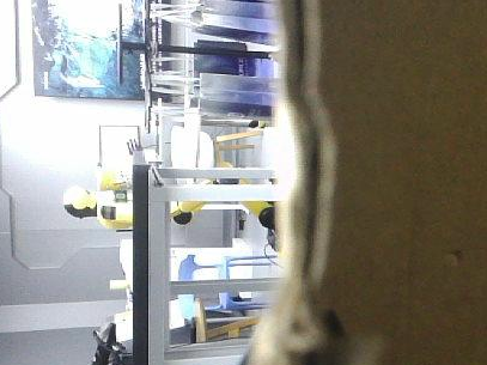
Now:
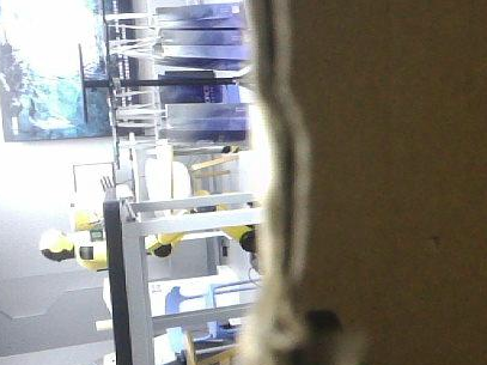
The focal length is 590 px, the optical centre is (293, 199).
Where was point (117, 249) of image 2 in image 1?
[143, 212]
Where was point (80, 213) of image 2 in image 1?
[107, 173]
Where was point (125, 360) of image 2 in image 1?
[140, 322]
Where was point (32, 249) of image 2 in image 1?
[55, 204]
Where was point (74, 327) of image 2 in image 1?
[89, 283]
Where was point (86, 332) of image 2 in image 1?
[100, 289]
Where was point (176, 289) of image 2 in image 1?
[191, 256]
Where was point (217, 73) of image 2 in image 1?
[252, 46]
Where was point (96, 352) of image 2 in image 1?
[108, 310]
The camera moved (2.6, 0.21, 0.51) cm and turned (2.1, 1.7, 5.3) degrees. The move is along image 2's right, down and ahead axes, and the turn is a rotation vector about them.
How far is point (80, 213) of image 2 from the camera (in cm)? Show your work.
Same point in image 1: (107, 173)
Lens distortion: small
Corrected for the turn = (107, 173) rotated by (-2.1, -1.7, -5.3) degrees = (87, 213)
Shift in x = 87 − 80 = 7 px, too small to triangulate
Estimated depth ≈ 329.4 cm
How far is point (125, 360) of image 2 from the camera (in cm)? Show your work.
Same point in image 1: (140, 322)
Lens distortion: small
Corrected for the turn = (140, 322) rotated by (-2.1, -1.7, -5.3) degrees = (133, 361)
Shift in x = 133 − 125 = 8 px, too small to triangulate
Estimated depth ≈ 197.4 cm
